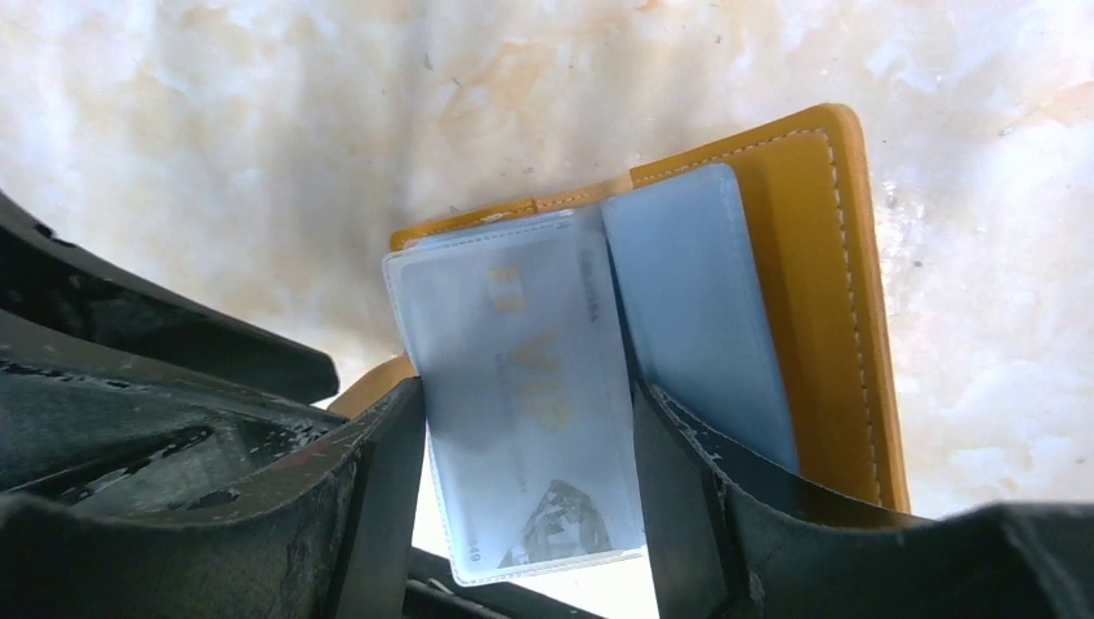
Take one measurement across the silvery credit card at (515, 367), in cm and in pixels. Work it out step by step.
Physical span ≈ 9.1 cm
Edge pixels: (489, 227), (554, 568)
Span in the image = sqrt((554 - 489)^2 + (568 - 227)^2) = 347 px
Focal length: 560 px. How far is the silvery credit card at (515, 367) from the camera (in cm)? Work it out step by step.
Depth = focal length * physical span / span in the image = 560 * 9.1 / 347 = 14.7 cm
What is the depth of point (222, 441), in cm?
13.2
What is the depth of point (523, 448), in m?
0.146
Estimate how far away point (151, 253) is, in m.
0.221
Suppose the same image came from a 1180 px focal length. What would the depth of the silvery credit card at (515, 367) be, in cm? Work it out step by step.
Depth = focal length * physical span / span in the image = 1180 * 9.1 / 347 = 30.9 cm
